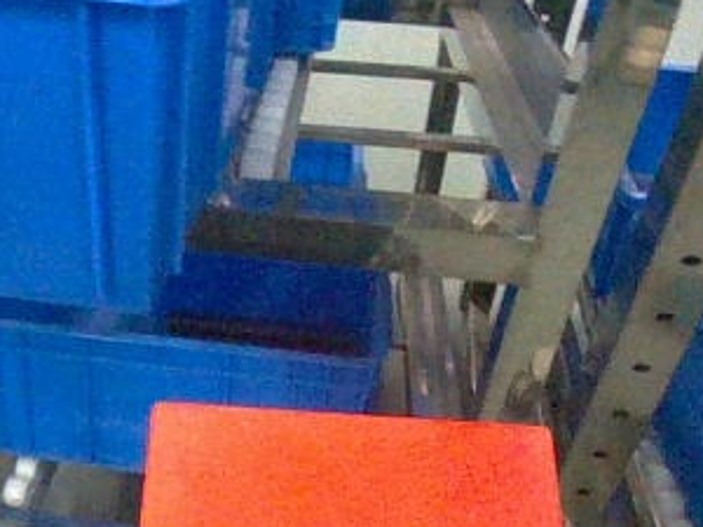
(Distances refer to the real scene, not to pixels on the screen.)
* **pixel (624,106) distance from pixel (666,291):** 17.0cm
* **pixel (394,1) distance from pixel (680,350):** 68.2cm
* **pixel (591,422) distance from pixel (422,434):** 71.2cm
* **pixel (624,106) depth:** 56.4cm
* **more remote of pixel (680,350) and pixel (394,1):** Pixel (394,1)
